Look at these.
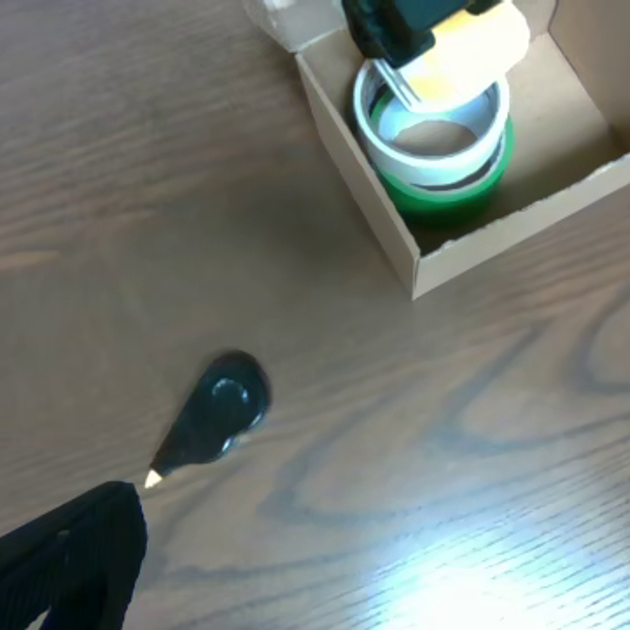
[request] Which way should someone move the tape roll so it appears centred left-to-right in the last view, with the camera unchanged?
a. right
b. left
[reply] b
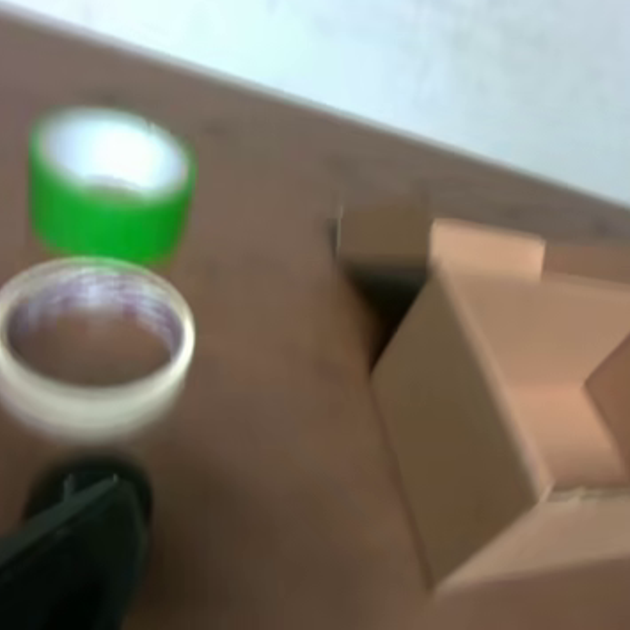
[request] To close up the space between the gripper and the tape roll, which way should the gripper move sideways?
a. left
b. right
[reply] a
